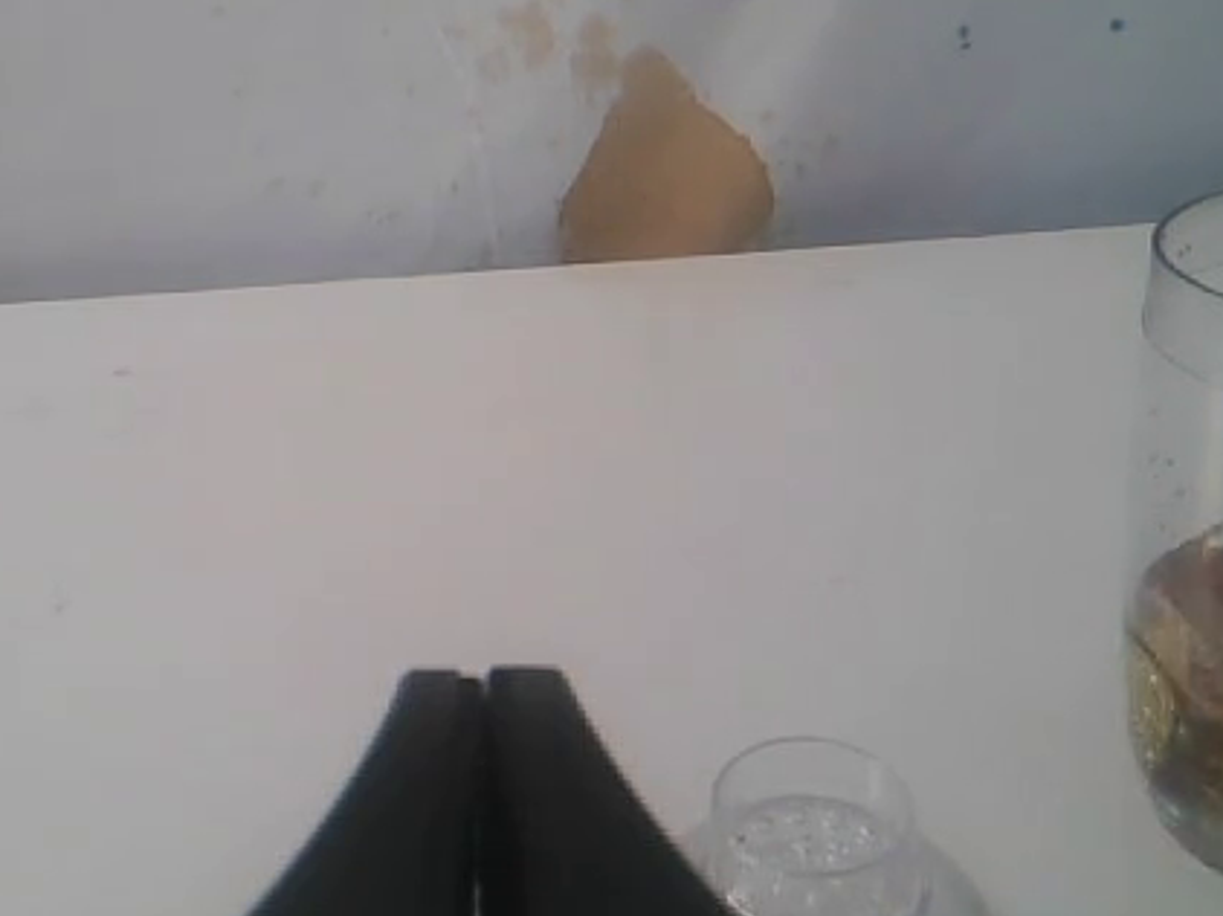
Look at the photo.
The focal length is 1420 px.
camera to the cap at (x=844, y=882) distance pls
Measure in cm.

29.1 cm

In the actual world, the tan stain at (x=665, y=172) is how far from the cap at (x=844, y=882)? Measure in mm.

451 mm

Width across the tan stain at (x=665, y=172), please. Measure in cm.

8.1 cm

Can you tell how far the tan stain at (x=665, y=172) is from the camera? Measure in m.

0.694 m

